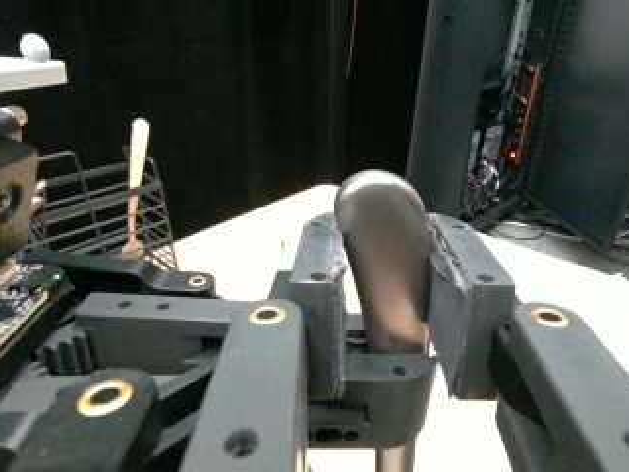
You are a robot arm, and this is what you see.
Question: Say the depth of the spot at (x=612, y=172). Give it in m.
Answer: 1.399 m.

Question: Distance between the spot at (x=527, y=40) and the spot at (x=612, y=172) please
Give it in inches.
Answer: 26.1 in.

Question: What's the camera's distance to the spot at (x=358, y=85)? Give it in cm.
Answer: 146.4 cm.

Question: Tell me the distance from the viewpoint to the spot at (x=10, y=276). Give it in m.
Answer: 0.120 m.

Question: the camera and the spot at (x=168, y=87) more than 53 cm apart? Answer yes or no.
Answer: Yes.

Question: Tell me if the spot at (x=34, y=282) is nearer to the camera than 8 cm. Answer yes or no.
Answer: No.

